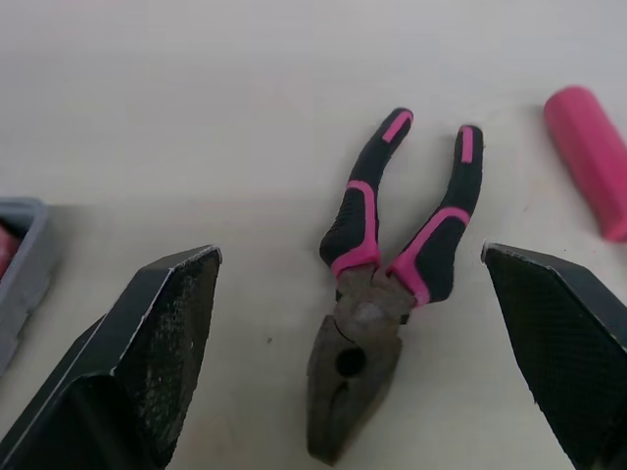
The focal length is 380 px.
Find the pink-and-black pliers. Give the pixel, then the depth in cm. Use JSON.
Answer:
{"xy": [382, 283], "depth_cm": 13.6}

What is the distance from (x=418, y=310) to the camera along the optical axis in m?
0.15

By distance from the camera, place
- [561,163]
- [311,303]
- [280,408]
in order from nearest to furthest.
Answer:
[280,408]
[311,303]
[561,163]

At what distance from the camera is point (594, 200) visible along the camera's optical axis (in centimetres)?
16.7

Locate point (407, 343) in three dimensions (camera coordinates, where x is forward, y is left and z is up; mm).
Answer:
(136, -33, -38)

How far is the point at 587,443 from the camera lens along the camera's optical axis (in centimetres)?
6.3

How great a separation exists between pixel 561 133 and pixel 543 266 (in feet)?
0.50

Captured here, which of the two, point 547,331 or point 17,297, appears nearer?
point 547,331

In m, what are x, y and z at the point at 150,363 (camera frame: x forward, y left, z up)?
(0.062, 0.026, -0.021)

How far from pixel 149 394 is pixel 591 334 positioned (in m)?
0.07

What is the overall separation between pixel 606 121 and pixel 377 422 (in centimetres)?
17.4

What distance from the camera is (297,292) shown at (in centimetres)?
15.4

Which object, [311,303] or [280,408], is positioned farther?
[311,303]

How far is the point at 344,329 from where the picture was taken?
125 millimetres

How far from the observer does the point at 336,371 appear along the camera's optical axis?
0.388 ft

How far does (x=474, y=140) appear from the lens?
0.591 ft

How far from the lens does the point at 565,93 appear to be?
0.20 m

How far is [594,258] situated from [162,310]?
0.17m
